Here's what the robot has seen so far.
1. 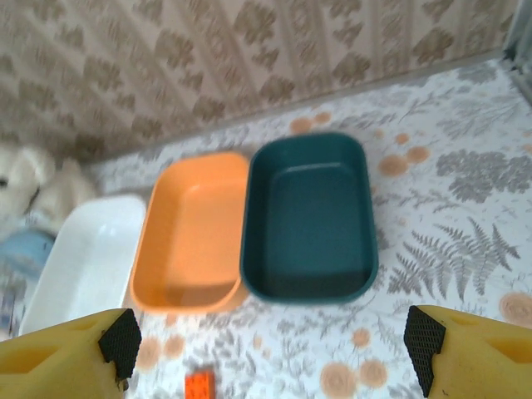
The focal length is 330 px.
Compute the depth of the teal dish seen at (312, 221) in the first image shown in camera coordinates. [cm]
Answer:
47.4 centimeters or so.
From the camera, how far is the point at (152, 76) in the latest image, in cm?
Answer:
I'd say 57.4 centimeters.
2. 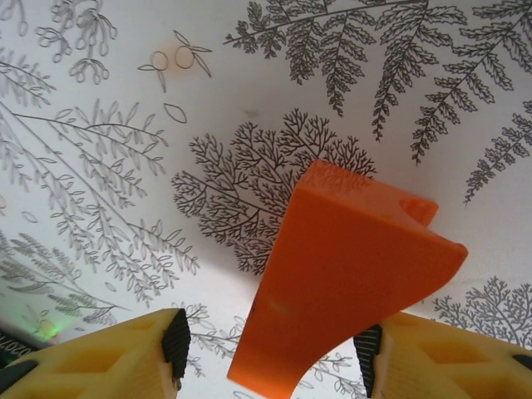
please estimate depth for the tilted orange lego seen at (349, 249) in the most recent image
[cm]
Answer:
It's 7.1 centimeters away.
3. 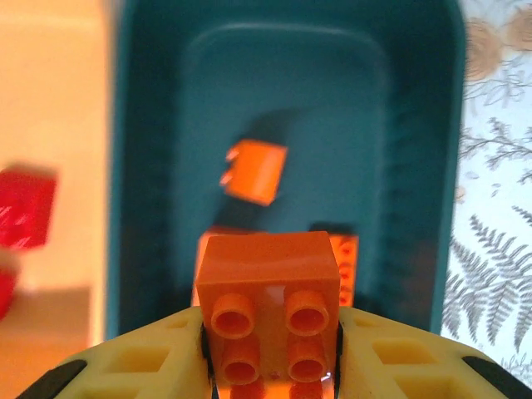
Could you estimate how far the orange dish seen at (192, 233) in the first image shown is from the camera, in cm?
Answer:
The camera is 52.6 centimeters from the orange dish seen at (192, 233) in the first image shown.
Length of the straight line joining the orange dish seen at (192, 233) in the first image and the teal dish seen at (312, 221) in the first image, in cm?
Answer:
Estimated: 19.5 centimeters.
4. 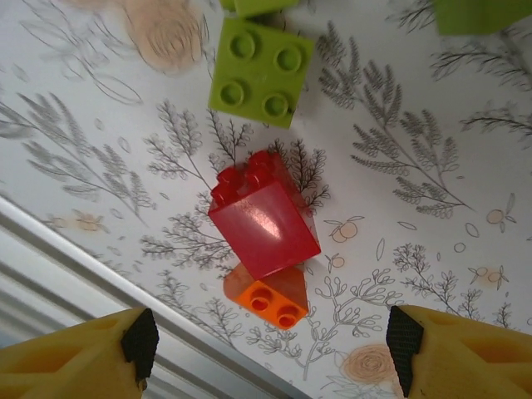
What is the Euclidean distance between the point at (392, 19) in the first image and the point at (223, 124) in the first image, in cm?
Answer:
Close to 35.2 centimeters.
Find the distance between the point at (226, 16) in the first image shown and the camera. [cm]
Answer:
Somewhere near 49.5 centimeters.
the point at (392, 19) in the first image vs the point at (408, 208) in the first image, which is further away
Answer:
It's the point at (392, 19) in the first image.
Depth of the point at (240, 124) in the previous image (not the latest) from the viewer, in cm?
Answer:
Roughly 21.1 centimeters from the viewpoint.
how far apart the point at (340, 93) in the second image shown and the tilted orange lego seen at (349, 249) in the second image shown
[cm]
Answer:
The distance is about 4.6 centimeters.
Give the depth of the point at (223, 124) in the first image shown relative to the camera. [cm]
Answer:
Around 65.8 centimeters.
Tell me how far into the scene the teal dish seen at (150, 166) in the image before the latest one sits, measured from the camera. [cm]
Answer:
Roughly 18.2 centimeters from the viewpoint.
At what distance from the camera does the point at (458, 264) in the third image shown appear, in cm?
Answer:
That's 22.2 centimeters.
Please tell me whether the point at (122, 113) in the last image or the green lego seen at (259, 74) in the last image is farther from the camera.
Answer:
Probably the point at (122, 113) in the last image.
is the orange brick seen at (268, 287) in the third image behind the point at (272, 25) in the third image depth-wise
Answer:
no
